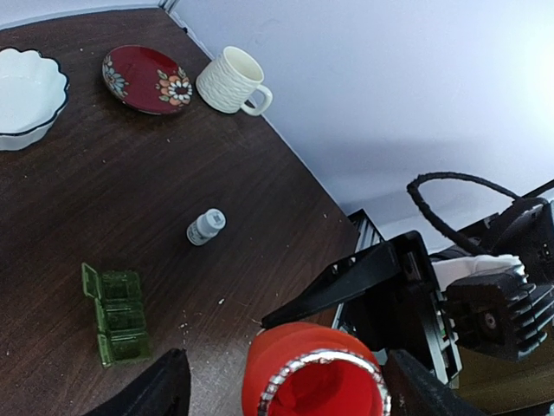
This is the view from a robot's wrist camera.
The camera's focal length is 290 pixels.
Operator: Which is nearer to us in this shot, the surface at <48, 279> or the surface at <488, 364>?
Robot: the surface at <48, 279>
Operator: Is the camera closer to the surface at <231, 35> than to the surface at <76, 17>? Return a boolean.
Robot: false
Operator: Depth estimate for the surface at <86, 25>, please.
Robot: around 0.345 metres
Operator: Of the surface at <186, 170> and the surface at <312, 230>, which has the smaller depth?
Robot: the surface at <186, 170>
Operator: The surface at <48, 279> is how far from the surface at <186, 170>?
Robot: around 0.234 metres
